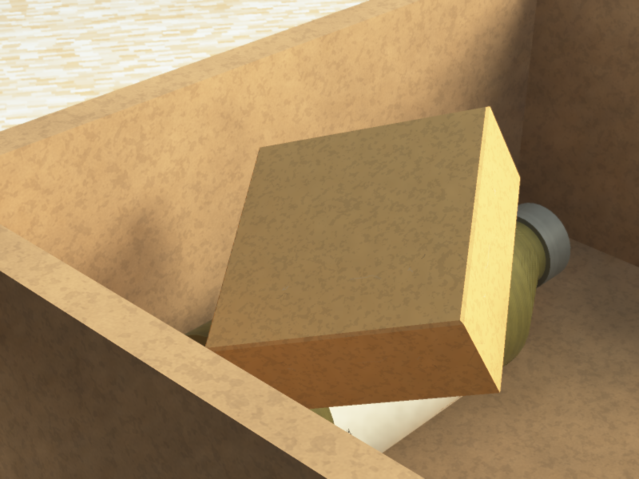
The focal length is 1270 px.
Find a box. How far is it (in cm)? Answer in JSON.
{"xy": [375, 264], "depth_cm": 32.2}
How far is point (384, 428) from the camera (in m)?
0.382
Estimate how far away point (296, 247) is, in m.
0.338
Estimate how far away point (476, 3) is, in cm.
48.1
